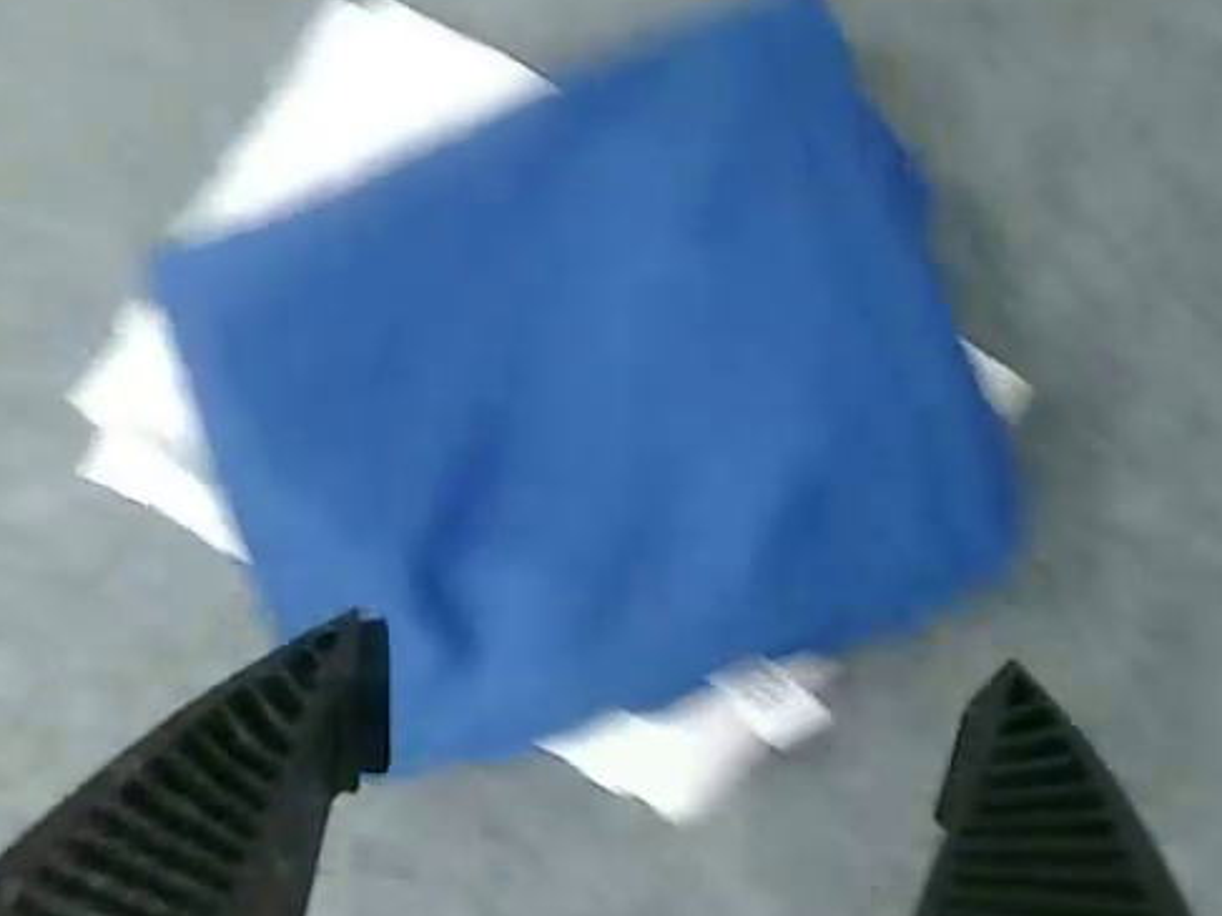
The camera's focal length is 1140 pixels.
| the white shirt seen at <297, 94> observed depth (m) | 0.289 |
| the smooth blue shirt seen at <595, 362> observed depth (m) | 0.254 |
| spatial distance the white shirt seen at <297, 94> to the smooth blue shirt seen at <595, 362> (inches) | 4.2 |
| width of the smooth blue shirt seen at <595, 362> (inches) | 6.4 |
